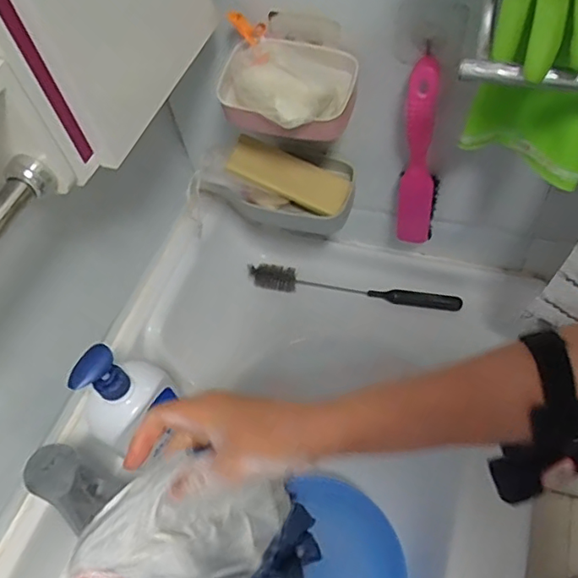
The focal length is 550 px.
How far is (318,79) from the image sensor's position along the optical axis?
50.0cm

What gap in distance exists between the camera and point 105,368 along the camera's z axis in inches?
20.85

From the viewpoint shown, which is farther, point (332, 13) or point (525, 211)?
point (525, 211)

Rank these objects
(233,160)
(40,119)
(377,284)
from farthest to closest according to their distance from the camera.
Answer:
(377,284), (233,160), (40,119)

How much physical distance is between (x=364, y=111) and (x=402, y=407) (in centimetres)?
35.7

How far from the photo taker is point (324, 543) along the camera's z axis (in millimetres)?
652

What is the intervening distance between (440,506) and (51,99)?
1.690 ft

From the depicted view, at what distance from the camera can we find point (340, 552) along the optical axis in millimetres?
646

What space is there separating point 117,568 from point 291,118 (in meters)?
0.364

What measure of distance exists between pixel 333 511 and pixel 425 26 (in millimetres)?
534

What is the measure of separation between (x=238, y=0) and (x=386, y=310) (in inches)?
15.94

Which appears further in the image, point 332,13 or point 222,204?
point 222,204

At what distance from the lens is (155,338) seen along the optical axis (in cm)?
69.1

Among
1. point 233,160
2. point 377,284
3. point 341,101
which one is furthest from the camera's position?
point 377,284

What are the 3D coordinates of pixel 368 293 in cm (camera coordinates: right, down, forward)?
(10.9, 0.6, 74.7)

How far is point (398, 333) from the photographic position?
28.72 inches

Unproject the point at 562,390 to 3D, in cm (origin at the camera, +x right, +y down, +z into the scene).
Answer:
(17.9, 6.6, 34.7)

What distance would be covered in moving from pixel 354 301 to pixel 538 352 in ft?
1.319

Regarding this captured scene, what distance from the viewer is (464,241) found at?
0.704 meters

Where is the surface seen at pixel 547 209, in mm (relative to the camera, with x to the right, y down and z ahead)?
(299, -93, 621)

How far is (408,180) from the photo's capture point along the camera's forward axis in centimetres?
62.5

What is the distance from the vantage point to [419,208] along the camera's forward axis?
0.653 m

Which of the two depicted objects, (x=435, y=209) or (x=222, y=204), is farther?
(x=222, y=204)
